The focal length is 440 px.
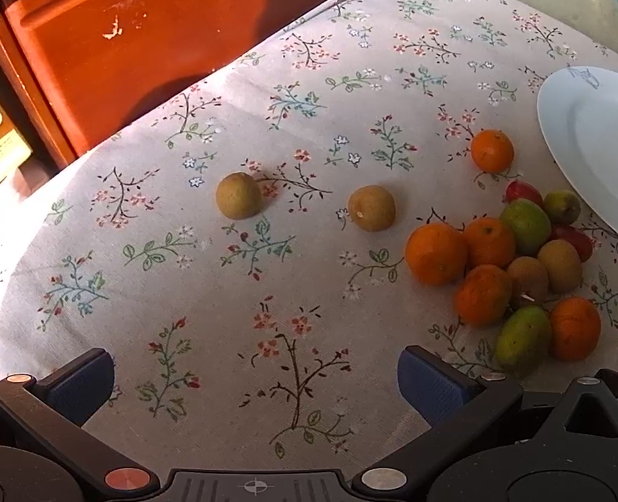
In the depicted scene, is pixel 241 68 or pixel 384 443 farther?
pixel 241 68

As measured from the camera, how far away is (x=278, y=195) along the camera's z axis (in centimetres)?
27.2

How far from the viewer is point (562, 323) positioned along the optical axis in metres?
0.196

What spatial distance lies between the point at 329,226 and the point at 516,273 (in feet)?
0.364

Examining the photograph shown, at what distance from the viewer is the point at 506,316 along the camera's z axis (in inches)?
8.58

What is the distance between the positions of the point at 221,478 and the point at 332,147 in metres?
0.256

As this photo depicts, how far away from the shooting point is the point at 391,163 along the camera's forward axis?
28.4 centimetres

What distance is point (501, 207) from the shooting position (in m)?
0.264

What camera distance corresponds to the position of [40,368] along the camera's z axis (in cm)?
20.1

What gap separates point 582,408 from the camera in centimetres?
8.4

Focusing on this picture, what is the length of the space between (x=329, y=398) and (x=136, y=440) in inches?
3.75

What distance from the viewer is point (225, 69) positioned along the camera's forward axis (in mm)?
342

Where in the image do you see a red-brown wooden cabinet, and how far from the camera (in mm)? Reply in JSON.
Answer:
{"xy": [162, 28], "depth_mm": 293}

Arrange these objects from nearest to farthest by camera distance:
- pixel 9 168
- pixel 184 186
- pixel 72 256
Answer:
pixel 72 256
pixel 184 186
pixel 9 168

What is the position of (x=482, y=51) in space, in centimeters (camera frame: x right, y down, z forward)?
(16.6, -18.2, 35.4)

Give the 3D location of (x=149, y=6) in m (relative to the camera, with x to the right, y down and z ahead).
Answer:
(-0.114, -0.183, 0.272)

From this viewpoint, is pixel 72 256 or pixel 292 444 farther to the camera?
pixel 72 256

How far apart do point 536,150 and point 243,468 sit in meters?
0.286
